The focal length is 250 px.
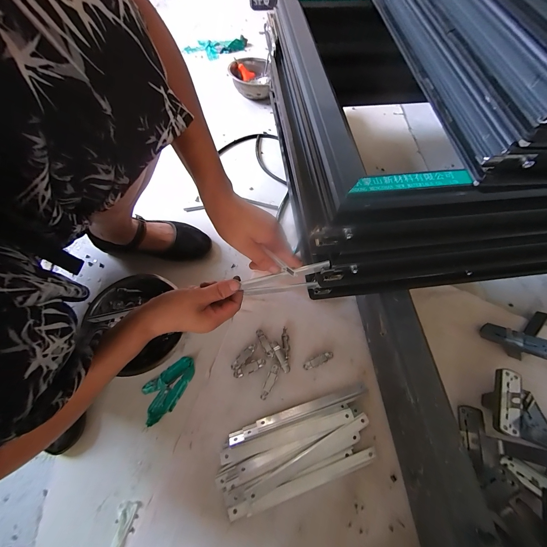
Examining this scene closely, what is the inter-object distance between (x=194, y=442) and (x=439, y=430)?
0.37m

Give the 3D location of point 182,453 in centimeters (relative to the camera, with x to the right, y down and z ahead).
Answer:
(-14.7, 29.0, 40.1)

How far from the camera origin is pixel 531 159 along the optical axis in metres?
0.26

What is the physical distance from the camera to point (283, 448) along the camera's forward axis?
39.7cm

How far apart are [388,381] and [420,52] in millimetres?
503

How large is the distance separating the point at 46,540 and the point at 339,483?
1.438 ft

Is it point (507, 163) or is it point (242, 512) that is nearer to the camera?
point (507, 163)

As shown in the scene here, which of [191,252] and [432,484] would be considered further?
[191,252]

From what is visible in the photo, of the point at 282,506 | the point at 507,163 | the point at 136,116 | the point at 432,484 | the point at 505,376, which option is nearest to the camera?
the point at 136,116

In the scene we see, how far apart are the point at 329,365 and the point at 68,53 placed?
497 mm

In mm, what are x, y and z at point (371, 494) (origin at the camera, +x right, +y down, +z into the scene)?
(151, 339, 383)

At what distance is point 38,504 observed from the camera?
0.38 meters

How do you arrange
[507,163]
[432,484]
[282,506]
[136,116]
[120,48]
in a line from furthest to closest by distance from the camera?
[282,506]
[432,484]
[507,163]
[136,116]
[120,48]

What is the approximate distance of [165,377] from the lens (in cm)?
46.0

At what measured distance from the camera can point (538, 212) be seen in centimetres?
30.8

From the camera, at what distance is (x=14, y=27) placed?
14.0 centimetres

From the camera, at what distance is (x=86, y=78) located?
6.53 inches

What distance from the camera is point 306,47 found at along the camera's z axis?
39.6cm

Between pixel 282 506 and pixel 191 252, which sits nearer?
pixel 282 506

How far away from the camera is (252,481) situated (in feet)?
1.24

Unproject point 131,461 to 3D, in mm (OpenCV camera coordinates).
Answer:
(-232, 306, 406)

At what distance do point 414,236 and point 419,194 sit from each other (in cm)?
6.4

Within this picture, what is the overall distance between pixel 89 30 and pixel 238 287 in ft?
0.85
